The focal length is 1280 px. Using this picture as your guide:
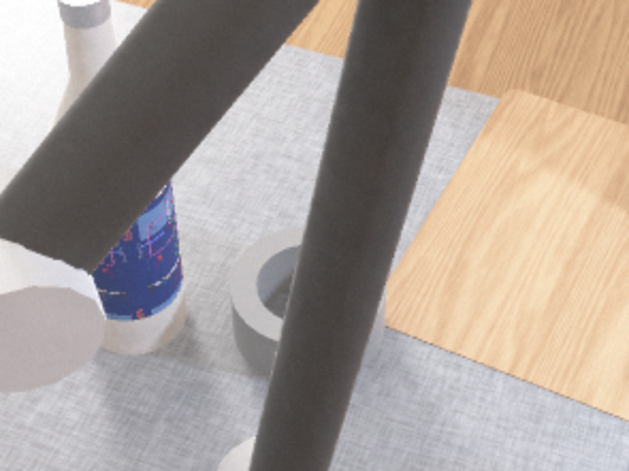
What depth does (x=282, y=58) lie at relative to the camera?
1.183 m

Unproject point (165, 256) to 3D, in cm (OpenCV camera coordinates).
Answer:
(-10.3, 1.5, 89.8)

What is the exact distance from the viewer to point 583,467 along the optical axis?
885mm

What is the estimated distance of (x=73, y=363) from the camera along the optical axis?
0.471 metres

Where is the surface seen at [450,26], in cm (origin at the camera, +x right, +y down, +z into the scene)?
(5.2, -7.9, 48.6)

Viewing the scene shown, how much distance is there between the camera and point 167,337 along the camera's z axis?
95.5 centimetres

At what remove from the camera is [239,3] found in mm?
423

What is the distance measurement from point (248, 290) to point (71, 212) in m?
0.490

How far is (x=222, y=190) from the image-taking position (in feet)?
3.505

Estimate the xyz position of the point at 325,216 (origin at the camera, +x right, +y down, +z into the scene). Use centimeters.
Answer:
(0.5, -0.8, 55.8)

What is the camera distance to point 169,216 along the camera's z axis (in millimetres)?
882

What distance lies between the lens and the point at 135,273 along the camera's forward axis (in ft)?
2.918

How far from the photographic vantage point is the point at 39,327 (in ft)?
1.480
